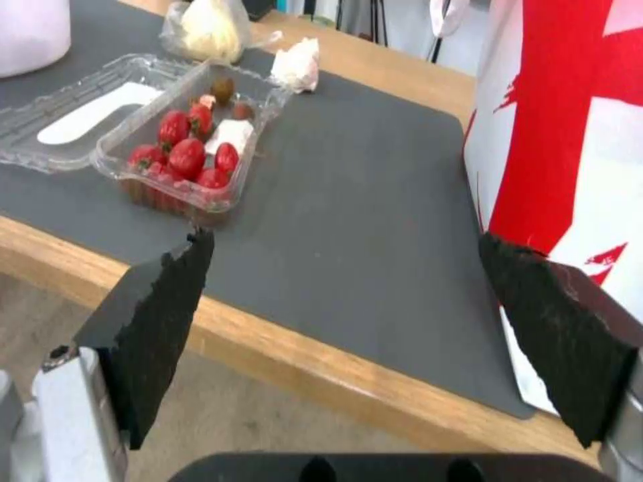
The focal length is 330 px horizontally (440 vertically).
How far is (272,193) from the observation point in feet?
0.97

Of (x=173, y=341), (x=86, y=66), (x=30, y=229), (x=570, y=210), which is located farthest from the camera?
(x=86, y=66)

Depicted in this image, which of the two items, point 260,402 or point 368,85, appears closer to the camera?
point 368,85

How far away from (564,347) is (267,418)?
2.951 ft

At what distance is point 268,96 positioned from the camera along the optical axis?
0.40 metres

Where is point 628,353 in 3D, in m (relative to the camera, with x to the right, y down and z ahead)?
(0.070, 0.019, 0.074)

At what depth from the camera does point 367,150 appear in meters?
0.39

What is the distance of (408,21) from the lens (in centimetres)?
287.8

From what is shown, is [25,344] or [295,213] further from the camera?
[25,344]

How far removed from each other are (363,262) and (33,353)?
1.02 m

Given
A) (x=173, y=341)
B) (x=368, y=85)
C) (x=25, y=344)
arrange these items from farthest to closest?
(x=25, y=344), (x=368, y=85), (x=173, y=341)

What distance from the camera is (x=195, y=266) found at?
0.12 metres

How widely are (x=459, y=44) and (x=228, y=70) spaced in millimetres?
2965

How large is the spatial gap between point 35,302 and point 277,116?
101.0 cm

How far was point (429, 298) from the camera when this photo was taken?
25.2cm

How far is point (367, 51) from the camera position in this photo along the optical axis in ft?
2.20

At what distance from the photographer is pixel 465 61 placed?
2.85m

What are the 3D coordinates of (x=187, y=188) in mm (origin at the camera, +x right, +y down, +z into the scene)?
(-95, -28, 228)

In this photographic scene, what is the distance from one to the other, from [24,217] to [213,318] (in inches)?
5.76

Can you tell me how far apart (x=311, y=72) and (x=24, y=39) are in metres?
0.31

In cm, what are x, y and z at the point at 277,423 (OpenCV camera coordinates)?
(-12.2, 37.4, 88.6)

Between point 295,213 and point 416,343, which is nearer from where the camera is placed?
point 416,343

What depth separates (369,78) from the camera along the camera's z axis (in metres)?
0.57
